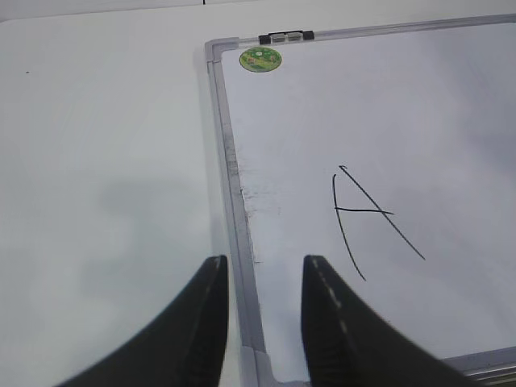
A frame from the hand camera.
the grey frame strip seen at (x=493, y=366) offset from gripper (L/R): 16.2 cm to the right
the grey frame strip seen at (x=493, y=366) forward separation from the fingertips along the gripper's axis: 11.7 cm
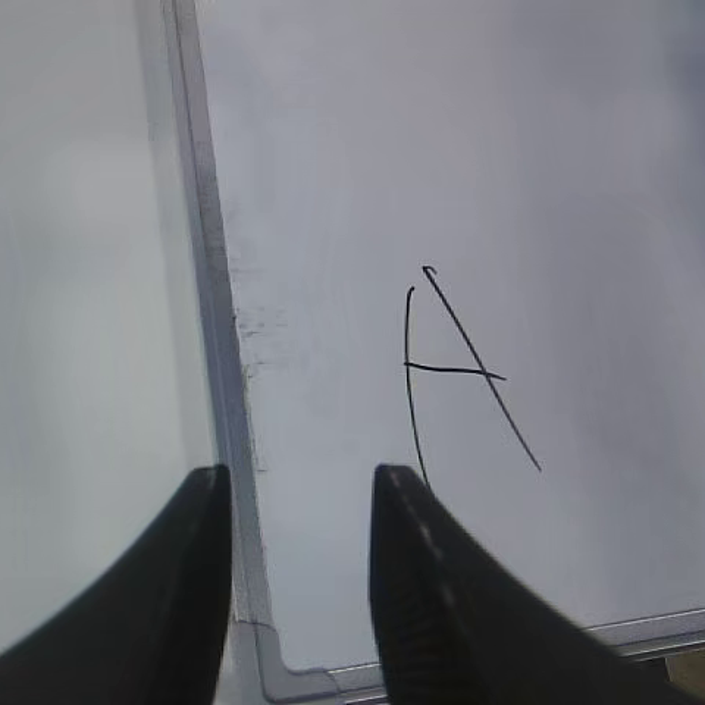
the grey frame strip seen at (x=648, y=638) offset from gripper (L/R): 16.9 cm to the right
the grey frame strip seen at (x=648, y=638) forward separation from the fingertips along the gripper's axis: 17.5 cm
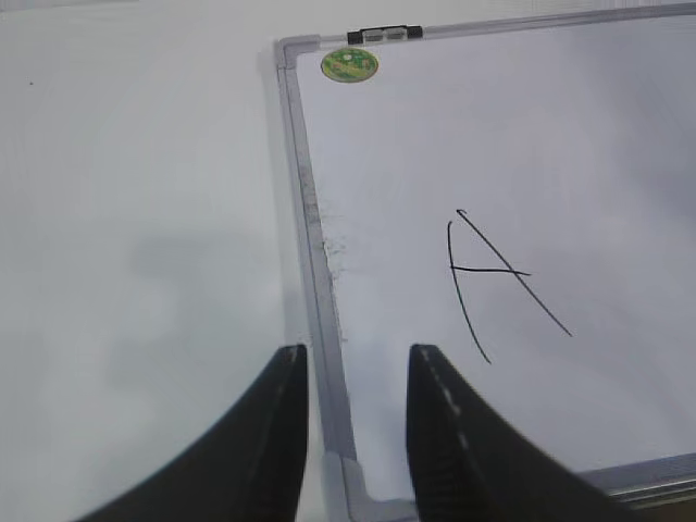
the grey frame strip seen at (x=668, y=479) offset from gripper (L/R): 16.4 cm to the right
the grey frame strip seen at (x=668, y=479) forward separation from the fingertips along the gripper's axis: 12.1 cm
